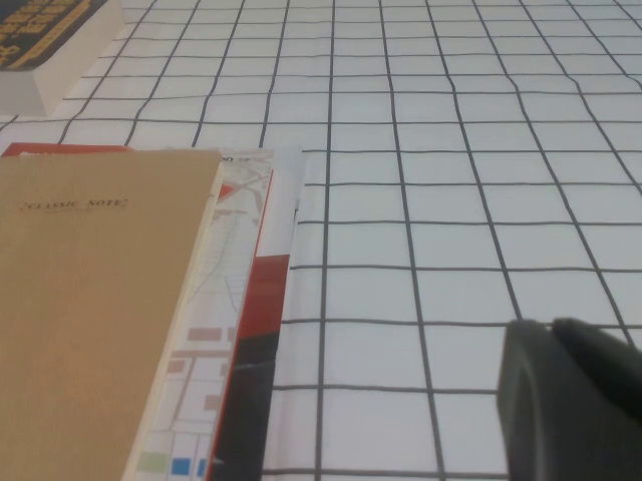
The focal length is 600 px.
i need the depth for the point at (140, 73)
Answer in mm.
528 millimeters.

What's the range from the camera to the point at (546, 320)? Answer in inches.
12 inches.

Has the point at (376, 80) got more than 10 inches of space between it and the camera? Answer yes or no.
Yes.

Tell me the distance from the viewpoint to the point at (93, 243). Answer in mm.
304 millimeters.

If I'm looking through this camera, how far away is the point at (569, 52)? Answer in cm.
53 centimeters.

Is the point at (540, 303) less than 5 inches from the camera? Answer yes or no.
No.

